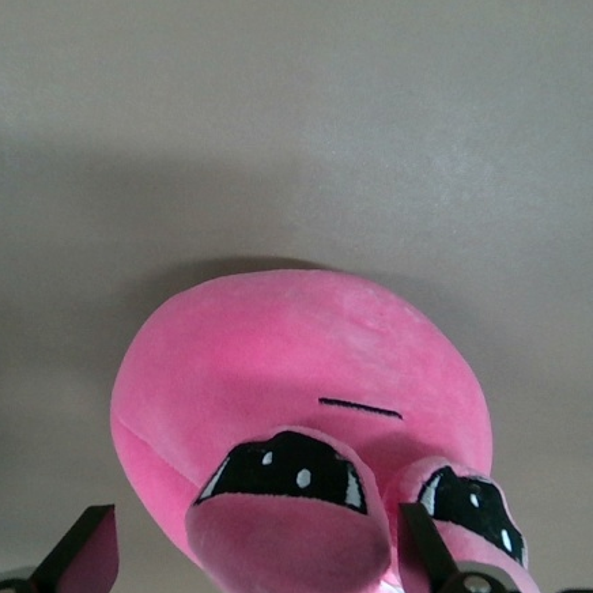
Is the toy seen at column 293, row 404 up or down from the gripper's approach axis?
It's up.
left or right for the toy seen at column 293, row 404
Right, no doubt.
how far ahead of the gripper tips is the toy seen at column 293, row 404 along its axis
That'd be 0.031 metres.
